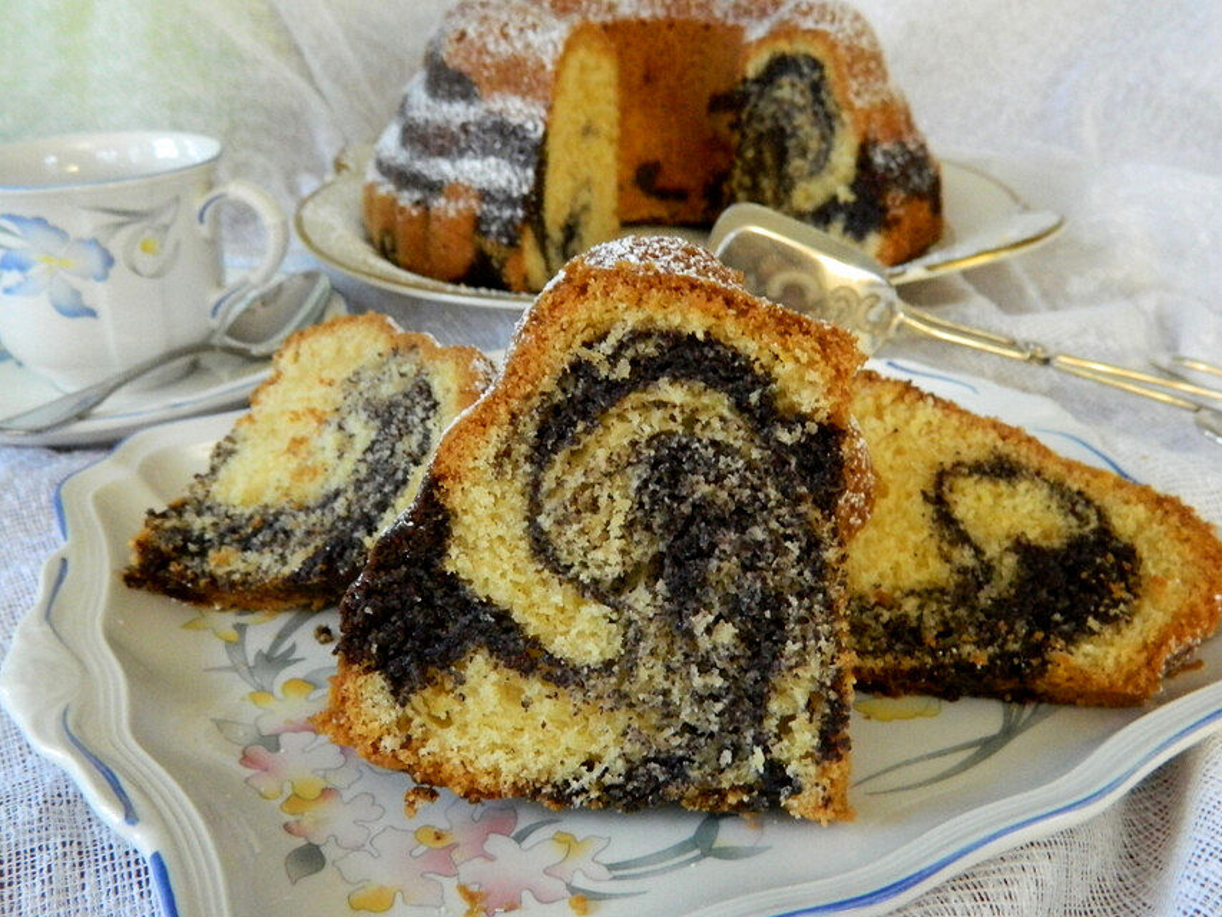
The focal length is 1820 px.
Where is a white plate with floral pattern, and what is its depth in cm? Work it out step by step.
Location: (959, 245)
Edges: (305, 239), (1062, 222)
Size in pixels = √((1062 - 305)² + (239 - 222)²) = 757 px
Actual size ≈ 29.4 cm
Distance from the camera = focal length · actual size / size in pixels = 1820 · 29.4 / 757 = 70.7 cm
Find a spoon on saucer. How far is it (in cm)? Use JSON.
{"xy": [225, 340], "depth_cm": 63.7}
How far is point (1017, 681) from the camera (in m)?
0.437
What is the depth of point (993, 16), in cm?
89.2
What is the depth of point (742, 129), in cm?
77.5
